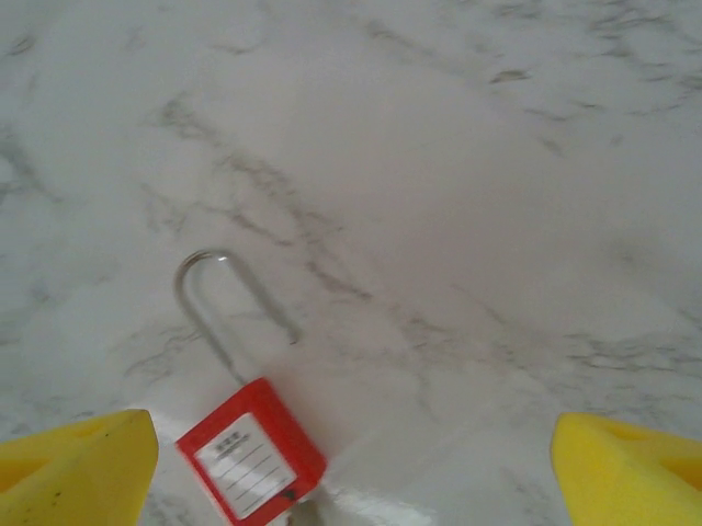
farther from viewpoint the red padlock at (249, 455) vs pixel (57, 186): Pixel (57, 186).
pixel (496, 183) vs pixel (618, 433) depth delta: 9 cm.
true distance pixel (425, 299) to the red padlock at (249, 455): 9 cm.
pixel (249, 39) distance from lens: 19 cm.
pixel (504, 459) observed depth: 17 cm.
pixel (485, 462) camera range: 17 cm.
depth of pixel (425, 299): 17 cm.
